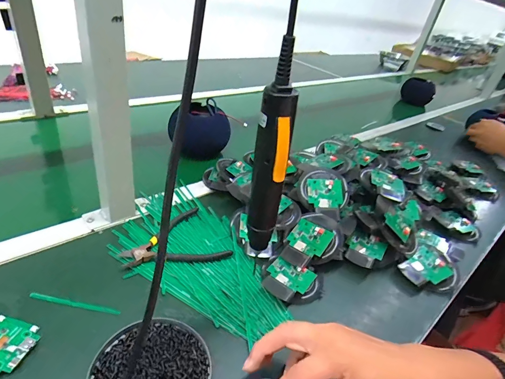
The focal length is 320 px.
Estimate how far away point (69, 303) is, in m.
0.37
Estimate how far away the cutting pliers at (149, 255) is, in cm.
47.4
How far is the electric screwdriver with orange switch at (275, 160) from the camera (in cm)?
31.0
